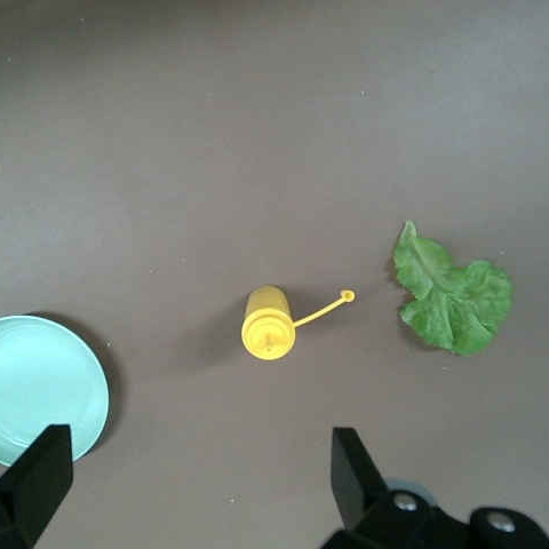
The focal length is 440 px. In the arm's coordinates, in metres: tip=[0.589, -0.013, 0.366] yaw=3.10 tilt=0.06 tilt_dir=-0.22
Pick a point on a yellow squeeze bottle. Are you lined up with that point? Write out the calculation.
Yellow squeeze bottle: pixel (269, 326)
Spot straight below the gripper: (242, 293)
Offset right in the image: about 0.028 m
Offset up in the image: about -0.007 m
Image right, in the arm's axes = (cos(yaw), sin(yaw)) = (cos(3.10), sin(3.10)) = (-0.999, 0.042)
Image up, in the arm's axes = (-sin(yaw), cos(yaw)) = (-0.042, -0.999)
Move = offset right * image right + offset up * image up = 0.028 * (-0.999, 0.042) + (-0.007) * (-0.042, -0.999) = (-0.028, 0.008) m
Goal = tip + move = (0.589, -0.013) + (-0.028, 0.008) = (0.561, -0.005) m
Distance to move = sqrt((-0.028)^2 + 0.008^2) = 0.029 m
Lined up (within 0.02 m)? 0.029 >= 0.02, so no
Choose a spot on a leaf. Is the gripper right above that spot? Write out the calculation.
Leaf: pixel (456, 311)
Spot straight below the gripper: (242, 293)
Offset right in the image: about 0.248 m
Offset up in the image: about -0.021 m
Image right, in the arm's axes = (cos(yaw), sin(yaw)) = (cos(3.10), sin(3.10)) = (-0.999, 0.042)
Image up, in the arm's axes = (-sin(yaw), cos(yaw)) = (-0.042, -0.999)
Move = offset right * image right + offset up * image up = 0.248 * (-0.999, 0.042) + (-0.021) * (-0.042, -0.999) = (-0.247, 0.031) m
Goal = tip + move = (0.589, -0.013) + (-0.247, 0.031) = (0.342, 0.018) m
Distance to move = sqrt((-0.247)^2 + 0.031^2) = 0.249 m
Lined up (within 0.02 m)? 0.249 >= 0.02, so no
